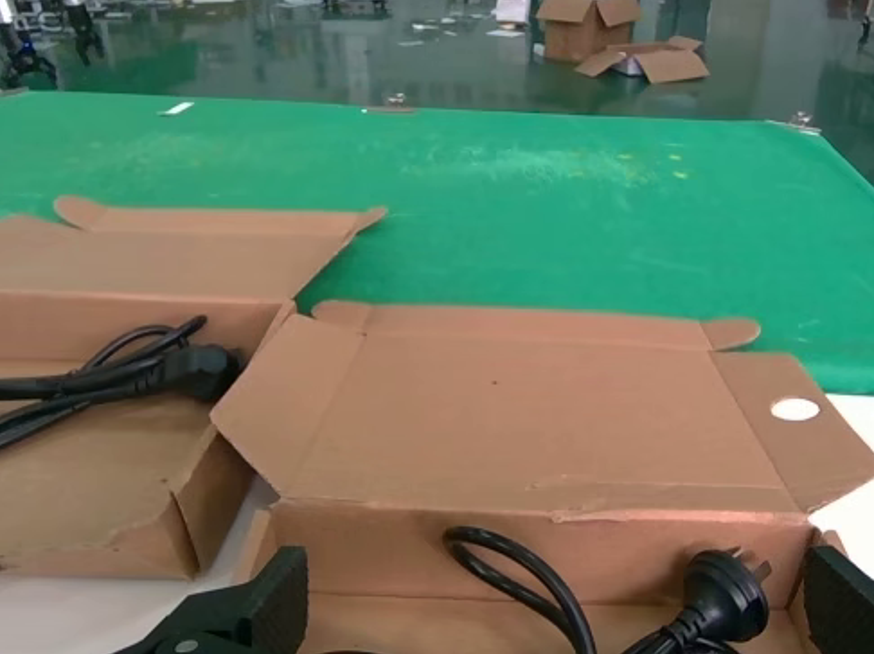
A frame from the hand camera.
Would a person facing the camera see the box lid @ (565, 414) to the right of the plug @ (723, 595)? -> yes
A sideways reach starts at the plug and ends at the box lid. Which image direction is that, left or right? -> left
